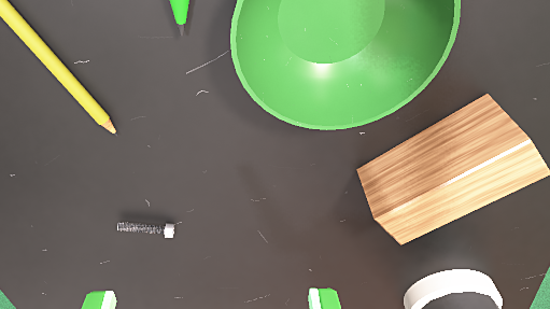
Which one is the hand closer to, the bolt at 147,228 or the bowl at 346,22?
the bowl
How far ahead of the fingertips is the pen at 27,34, measured along the gripper's pointing direction in mm?
~167 mm
How distant is the block at 450,170 from the gripper fingertips in mm?
~205 mm
Is the pen at 27,34 positioned to the left or right of the gripper in this frame?
left
left or right for the spot at 46,2
left
lateral delta fingertips to the spot at 45,177
Measure in mm.
147 mm to the left
Going 300 mm along the direction the fingers point: short of the spot at 46,2 still?
no
The spot at 45,177: still ahead of the fingertips after they advance 90 mm in the direction they face?
yes
